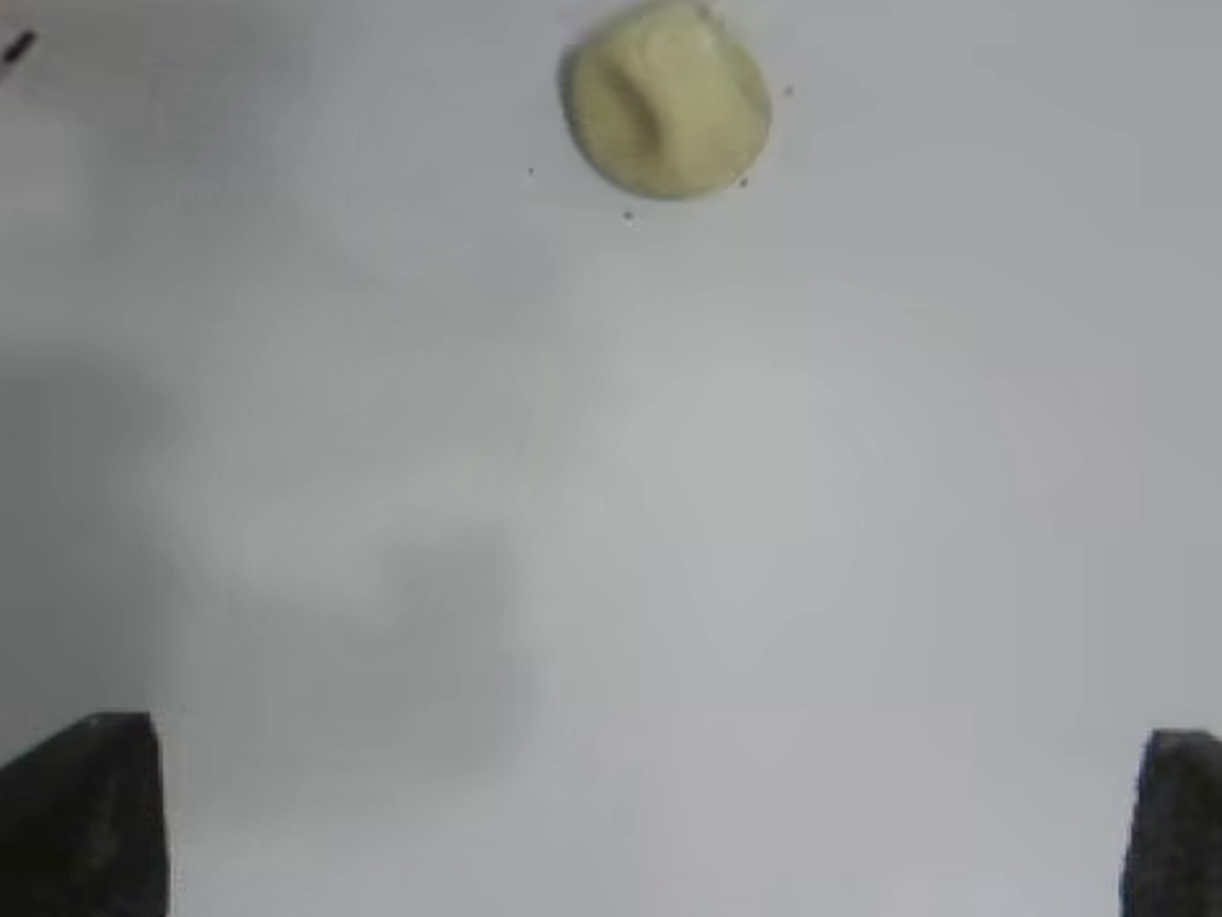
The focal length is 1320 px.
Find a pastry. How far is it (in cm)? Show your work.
Pixel: (666, 99)
Edges: (579, 147), (755, 59)
Size in the image = √((755 − 579)² + (147 − 59)²) = 197 px
True size ≈ 6.0 cm
Distance from the camera = focal length × true size ÷ size in the image = 1320 × 6.0 ÷ 197 = 40.2 cm
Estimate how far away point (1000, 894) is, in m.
0.349
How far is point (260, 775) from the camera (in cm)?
35.9
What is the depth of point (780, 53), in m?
0.413
